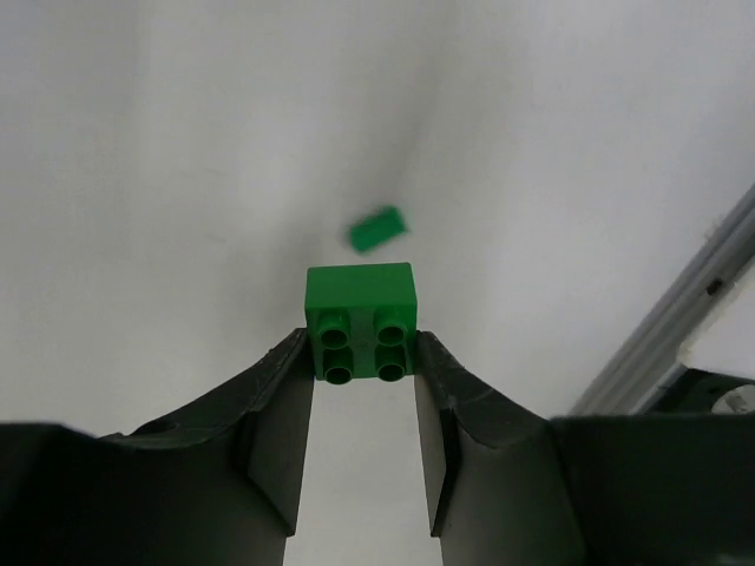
the green brick at (360, 307) grip opening (centimetres): 3
distance from camera to the green brick at (360, 307) (centimetres): 13
